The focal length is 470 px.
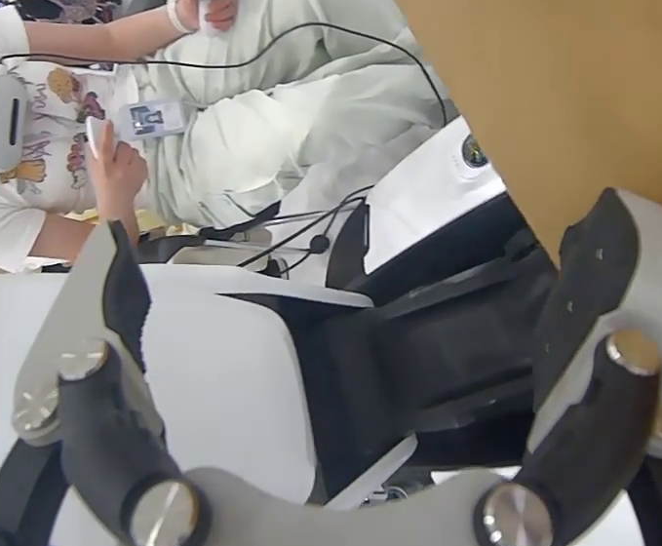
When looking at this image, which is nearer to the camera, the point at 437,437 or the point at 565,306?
the point at 565,306

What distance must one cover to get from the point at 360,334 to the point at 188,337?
38.8cm

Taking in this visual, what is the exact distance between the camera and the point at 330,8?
663 mm

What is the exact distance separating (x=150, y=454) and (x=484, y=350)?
0.615m

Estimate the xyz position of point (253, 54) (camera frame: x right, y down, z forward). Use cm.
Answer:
(-14.1, -36.7, 74.6)

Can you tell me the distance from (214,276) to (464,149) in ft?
1.256

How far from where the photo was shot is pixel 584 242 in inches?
3.82

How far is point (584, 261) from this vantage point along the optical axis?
0.094 metres

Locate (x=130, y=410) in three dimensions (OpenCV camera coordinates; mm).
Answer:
(-32, 22, 79)

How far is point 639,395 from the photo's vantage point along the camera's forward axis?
0.069m

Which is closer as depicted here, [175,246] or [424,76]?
[424,76]

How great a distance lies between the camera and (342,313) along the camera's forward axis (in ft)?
2.152

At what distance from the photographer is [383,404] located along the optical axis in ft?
2.112

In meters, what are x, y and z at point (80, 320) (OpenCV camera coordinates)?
(-0.049, 0.009, 0.093)

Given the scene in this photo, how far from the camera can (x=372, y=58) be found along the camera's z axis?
0.681 m

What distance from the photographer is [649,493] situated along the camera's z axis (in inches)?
2.97

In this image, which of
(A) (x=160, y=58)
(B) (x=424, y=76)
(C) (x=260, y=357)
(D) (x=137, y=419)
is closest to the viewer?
(D) (x=137, y=419)

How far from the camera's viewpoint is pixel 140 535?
2.33 inches

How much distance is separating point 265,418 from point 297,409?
29 mm

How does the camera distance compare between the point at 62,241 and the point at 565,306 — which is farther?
the point at 62,241

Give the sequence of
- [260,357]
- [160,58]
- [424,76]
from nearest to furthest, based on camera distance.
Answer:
[260,357]
[424,76]
[160,58]

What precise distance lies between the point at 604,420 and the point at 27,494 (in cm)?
8.8

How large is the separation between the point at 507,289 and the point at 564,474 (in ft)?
1.921
